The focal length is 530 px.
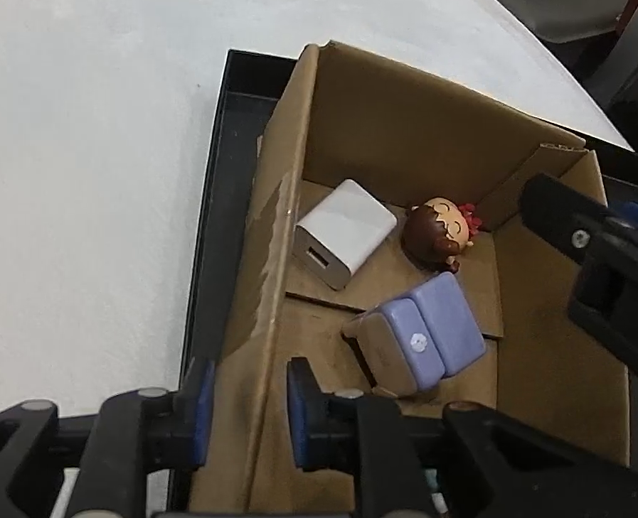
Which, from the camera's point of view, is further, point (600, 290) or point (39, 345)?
point (39, 345)

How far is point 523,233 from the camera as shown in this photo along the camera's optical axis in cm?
28.4

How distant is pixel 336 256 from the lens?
245mm

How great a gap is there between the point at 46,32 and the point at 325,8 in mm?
213

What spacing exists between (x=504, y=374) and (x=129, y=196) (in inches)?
8.77

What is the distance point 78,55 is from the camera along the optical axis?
0.993 feet

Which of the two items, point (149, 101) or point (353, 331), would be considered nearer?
point (353, 331)

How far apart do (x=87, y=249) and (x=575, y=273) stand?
0.24 metres

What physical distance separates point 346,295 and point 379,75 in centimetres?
10.7

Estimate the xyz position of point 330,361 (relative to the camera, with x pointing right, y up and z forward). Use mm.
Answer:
(6, -49, 252)

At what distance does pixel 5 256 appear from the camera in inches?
9.19

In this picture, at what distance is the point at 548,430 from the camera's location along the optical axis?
22.1 centimetres

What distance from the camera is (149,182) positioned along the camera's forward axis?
0.905ft

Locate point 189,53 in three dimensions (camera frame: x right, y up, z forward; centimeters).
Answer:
(-8.4, 13.8, 32.8)

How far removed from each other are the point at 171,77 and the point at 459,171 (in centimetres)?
18.7

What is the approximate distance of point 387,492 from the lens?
7.0 centimetres

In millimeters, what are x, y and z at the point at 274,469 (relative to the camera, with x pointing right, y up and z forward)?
(-17, -90, 214)

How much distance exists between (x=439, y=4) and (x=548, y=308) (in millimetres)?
310

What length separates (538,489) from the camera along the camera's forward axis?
0.07 m

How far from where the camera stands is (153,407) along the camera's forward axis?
0.10 m

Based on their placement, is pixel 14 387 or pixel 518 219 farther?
pixel 518 219

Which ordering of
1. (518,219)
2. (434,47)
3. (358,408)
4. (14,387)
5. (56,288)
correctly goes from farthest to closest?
1. (434,47)
2. (518,219)
3. (56,288)
4. (14,387)
5. (358,408)

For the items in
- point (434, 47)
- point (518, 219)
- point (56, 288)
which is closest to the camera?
point (56, 288)
